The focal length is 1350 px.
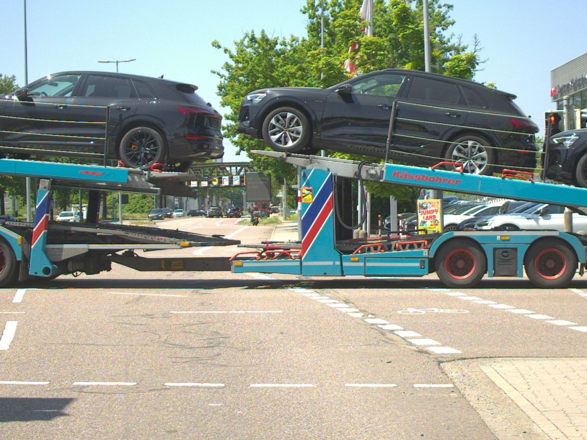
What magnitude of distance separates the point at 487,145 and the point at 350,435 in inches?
503

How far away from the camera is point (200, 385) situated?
10.4 m

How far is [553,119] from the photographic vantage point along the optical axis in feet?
67.7

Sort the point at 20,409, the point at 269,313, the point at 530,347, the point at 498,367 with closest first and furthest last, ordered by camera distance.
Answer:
the point at 20,409, the point at 498,367, the point at 530,347, the point at 269,313

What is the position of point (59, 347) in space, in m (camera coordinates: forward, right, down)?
(13.06, -2.27, 1.23)

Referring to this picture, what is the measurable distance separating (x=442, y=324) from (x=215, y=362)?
4.16 metres

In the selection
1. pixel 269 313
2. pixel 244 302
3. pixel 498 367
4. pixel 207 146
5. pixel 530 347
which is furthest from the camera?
pixel 207 146

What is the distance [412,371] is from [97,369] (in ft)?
8.74

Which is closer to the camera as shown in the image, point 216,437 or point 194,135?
point 216,437

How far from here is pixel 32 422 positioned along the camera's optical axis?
346 inches

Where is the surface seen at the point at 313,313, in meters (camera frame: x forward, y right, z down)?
(16.67, 0.24, 1.15)

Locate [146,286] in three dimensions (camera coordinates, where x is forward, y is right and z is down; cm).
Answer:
(2173, -237, 107)

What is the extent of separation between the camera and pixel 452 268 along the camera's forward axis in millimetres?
20523

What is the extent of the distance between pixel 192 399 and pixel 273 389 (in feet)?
2.38

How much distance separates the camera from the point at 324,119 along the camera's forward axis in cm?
2118

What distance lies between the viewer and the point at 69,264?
21538mm

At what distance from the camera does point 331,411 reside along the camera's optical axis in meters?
9.28

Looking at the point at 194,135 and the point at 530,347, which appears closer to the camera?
the point at 530,347

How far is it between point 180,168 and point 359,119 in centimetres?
296

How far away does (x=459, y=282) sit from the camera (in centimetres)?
2249

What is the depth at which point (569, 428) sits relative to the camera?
28.4ft

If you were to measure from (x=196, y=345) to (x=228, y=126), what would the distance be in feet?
28.5
